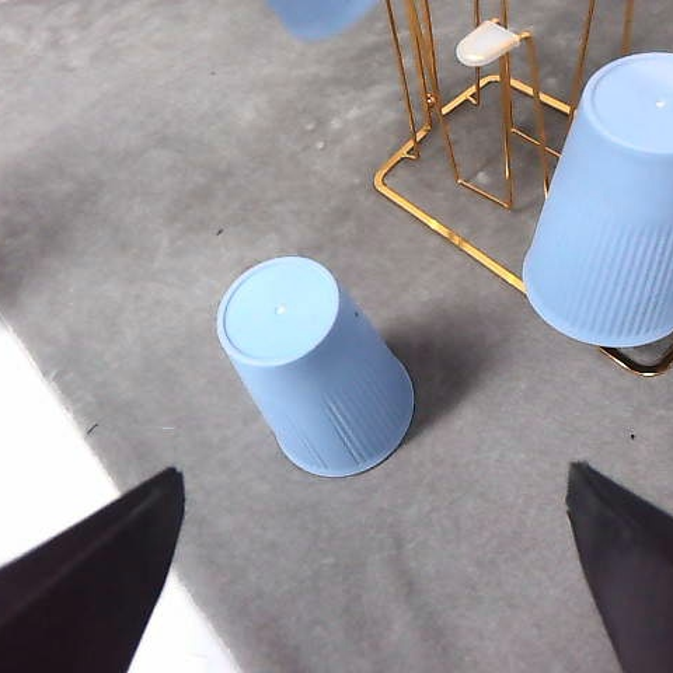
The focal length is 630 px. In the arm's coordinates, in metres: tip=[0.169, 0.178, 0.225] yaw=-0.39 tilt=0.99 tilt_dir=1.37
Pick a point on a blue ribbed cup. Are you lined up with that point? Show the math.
Blue ribbed cup: at (631, 213)
Spot straight below the gripper: (494, 645)
Error right in the picture ≈ 0.073 m
Error up in the picture ≈ 0.117 m
Picture right, in the arm's axes = (cos(yaw), sin(yaw)) = (cos(-0.39), sin(-0.39)) = (0.925, -0.380)
Picture up, in the arm's axes = (-sin(yaw), cos(yaw)) = (0.380, 0.925)
Move = error right · picture right + error up · picture up = 0.073 · (0.925, -0.380) + 0.117 · (0.380, 0.925) = (0.112, 0.080) m
New position = tip + move = (0.169, 0.178) + (0.112, 0.080) = (0.281, 0.258) m
Distance to move = √(0.112² + 0.080²) = 0.138 m
Lined up (within 0.02 m)? 0.138 ≥ 0.02, so no
